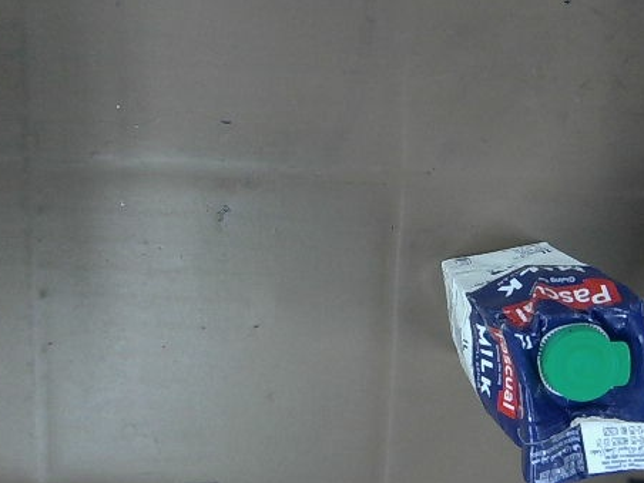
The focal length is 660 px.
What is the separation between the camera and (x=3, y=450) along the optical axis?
1.613 ft

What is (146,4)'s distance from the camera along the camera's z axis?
0.449 m

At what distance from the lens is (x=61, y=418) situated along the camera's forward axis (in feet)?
1.595

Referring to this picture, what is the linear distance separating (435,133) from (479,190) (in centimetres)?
4.9

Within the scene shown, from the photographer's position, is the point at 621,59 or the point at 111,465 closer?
the point at 621,59

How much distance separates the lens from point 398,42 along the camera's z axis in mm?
441

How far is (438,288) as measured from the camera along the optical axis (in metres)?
0.459

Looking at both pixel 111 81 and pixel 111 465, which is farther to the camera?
pixel 111 465

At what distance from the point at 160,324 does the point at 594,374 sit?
0.307 m

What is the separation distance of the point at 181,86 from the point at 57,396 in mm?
238

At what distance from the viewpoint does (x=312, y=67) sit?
447 millimetres

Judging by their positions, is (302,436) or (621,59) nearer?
(621,59)

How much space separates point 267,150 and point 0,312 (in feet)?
0.724

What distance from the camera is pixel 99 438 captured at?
1.595 feet

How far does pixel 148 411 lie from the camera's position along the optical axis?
18.96 inches

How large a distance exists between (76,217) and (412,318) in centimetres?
24.3

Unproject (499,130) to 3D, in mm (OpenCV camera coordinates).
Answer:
(120, -75, 444)

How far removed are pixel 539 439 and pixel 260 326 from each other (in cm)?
24.1

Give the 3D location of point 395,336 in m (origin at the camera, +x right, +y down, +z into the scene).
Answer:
(0.052, 0.068, 0.465)

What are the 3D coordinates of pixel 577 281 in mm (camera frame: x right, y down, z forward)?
(119, 18, 299)

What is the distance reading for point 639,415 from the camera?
0.878ft
